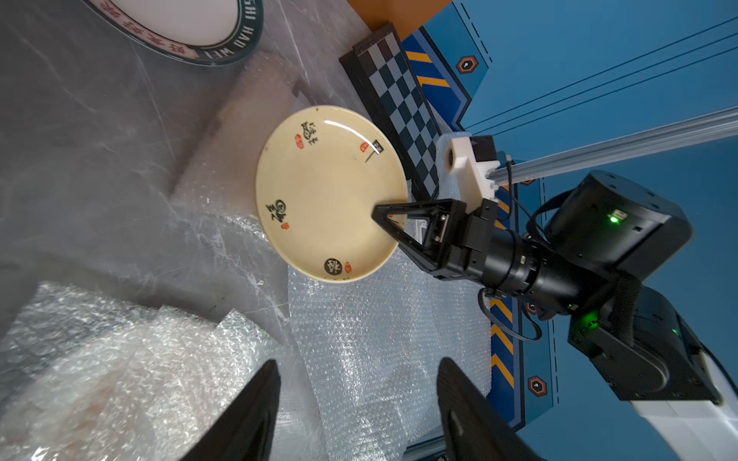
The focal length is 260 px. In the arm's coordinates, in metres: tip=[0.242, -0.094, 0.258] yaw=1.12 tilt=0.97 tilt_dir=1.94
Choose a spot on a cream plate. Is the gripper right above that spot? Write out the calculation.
Cream plate: pixel (329, 170)
Where the gripper would land: (195, 311)
Error right in the image ~ 0.072 m
Error up in the image ~ 0.127 m
Image right, in the arm's axes = (cos(yaw), sin(yaw)) = (cos(1.12), sin(1.12)) = (0.436, 0.900)
Image up, in the arm's axes = (-sin(yaw), cos(yaw)) = (-0.900, 0.436)
Move = error right * image right + error up * image up = 0.072 * (0.436, 0.900) + 0.127 * (-0.900, 0.436) = (-0.083, 0.120) m
New position = tip + move = (0.242, -0.094) + (-0.083, 0.120) = (0.159, 0.026) m
Length of the move = sqrt((-0.083)**2 + 0.120**2) = 0.146 m
Lined up (within 0.02 m)? 0.146 >= 0.02, so no
